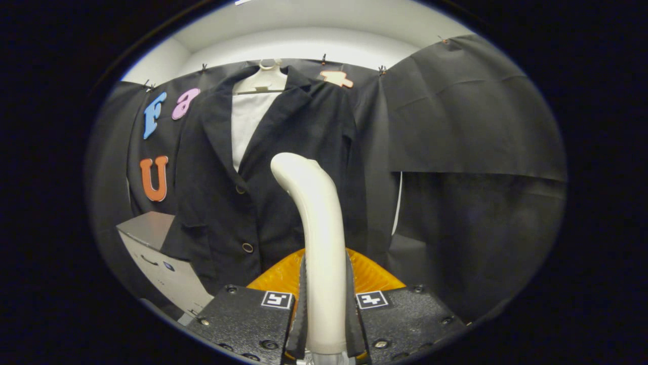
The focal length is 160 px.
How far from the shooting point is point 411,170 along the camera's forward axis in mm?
641

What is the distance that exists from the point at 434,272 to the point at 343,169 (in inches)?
28.18

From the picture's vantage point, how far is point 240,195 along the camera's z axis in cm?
25.2

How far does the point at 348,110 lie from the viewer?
0.323 m

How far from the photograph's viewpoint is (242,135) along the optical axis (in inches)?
10.75

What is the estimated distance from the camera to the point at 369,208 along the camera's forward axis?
85.8 cm

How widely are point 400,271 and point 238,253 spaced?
2.789 ft

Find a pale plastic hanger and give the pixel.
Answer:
(263, 81)

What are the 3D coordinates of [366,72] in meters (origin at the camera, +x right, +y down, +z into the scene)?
(0.251, -0.850, 0.795)

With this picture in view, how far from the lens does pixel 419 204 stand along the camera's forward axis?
2.233ft

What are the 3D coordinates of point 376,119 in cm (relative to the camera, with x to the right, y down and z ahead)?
(27.8, -43.7, 84.9)

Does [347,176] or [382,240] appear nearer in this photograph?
[347,176]

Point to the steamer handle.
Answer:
[316,228]

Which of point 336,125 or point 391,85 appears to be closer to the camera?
point 336,125

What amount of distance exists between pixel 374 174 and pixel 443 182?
0.393 meters

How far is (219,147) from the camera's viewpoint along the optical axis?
0.752ft

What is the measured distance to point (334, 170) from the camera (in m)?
0.298

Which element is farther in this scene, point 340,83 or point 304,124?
point 340,83

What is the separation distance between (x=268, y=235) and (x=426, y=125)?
0.693 meters
